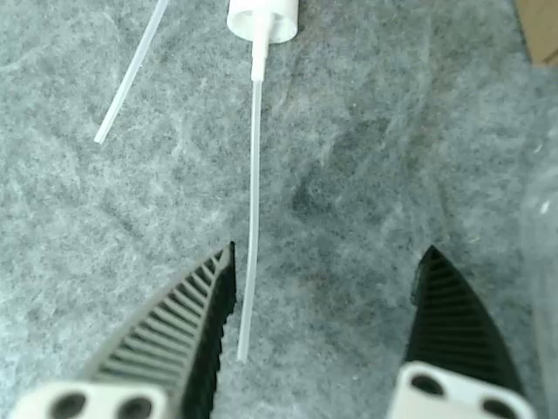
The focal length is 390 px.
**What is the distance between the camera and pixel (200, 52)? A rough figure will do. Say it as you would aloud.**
One hundred thirty-six millimetres.

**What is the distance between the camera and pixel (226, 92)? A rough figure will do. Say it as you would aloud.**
One hundred thirty-four millimetres.

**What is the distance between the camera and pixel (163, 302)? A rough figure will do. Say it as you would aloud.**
Ninety-nine millimetres.

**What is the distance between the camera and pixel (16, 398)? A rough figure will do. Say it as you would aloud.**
One hundred forty-six millimetres.

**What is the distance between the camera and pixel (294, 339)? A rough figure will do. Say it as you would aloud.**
One hundred thirty-one millimetres.

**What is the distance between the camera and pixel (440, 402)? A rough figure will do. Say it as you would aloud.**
Sixty-seven millimetres.

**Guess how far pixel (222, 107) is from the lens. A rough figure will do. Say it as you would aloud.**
One hundred thirty-four millimetres.

